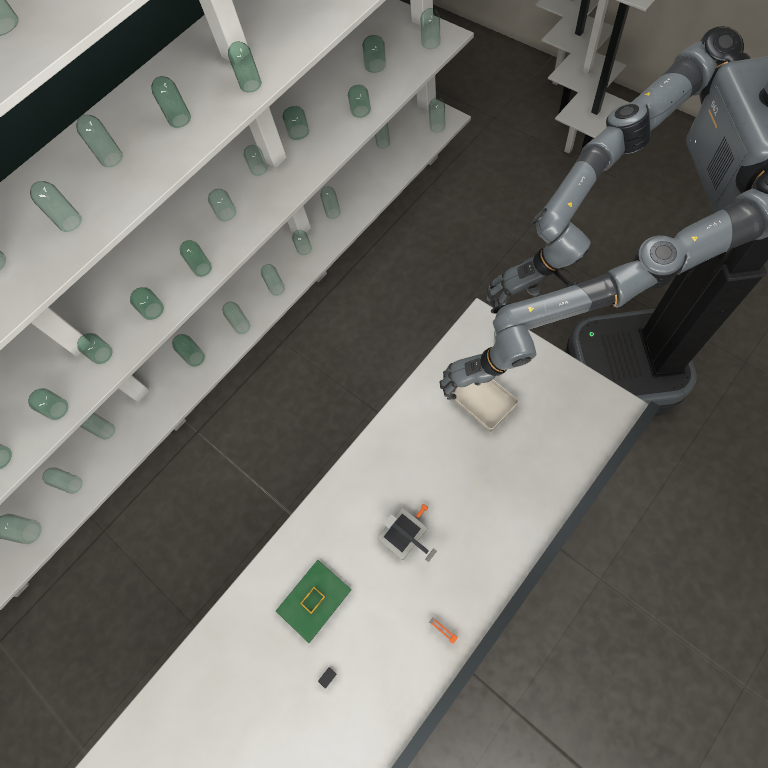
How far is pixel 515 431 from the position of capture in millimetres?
1789

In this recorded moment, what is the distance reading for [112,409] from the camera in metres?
2.47

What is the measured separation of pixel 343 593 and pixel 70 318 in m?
1.41

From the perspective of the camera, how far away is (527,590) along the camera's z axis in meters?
1.59

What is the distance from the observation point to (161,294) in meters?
2.13

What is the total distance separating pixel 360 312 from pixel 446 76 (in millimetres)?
1689

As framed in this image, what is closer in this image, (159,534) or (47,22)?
(47,22)

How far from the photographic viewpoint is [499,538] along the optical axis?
1670mm

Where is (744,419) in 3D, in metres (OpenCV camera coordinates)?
(1.564, 0.154, 2.546)

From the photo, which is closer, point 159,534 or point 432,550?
point 432,550

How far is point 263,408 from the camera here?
9.235 ft

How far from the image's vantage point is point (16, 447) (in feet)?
6.40

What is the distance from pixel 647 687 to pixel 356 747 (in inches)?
50.18

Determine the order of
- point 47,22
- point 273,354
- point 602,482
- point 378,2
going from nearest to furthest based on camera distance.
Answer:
point 47,22, point 602,482, point 378,2, point 273,354

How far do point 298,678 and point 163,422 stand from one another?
125.1 cm

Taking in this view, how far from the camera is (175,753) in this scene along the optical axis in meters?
1.54

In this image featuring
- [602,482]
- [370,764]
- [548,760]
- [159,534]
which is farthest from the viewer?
[159,534]

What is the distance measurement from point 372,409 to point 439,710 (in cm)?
145.6

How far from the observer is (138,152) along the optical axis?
1.79 meters

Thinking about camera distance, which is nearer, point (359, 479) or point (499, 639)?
point (359, 479)

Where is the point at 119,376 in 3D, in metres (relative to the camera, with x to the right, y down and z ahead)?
(-0.909, -0.026, 2.017)

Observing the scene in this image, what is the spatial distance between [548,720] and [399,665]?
977mm

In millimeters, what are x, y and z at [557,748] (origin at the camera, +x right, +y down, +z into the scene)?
(635, 1333, 2147)
